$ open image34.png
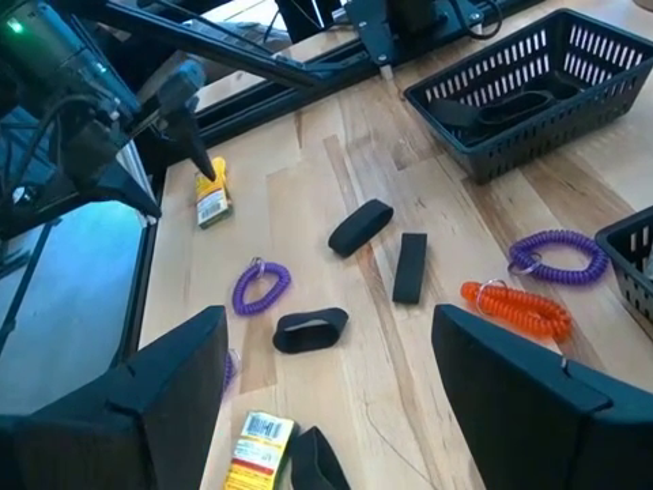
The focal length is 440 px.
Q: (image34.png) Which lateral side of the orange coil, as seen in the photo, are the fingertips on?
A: Left
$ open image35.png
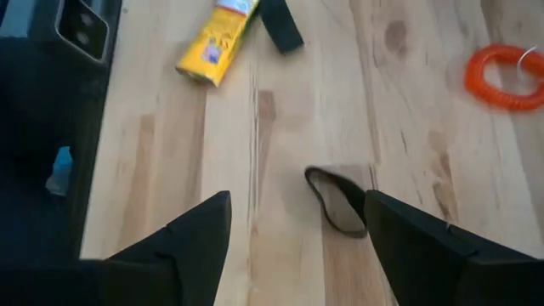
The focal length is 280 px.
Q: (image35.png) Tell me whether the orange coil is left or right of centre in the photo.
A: Right
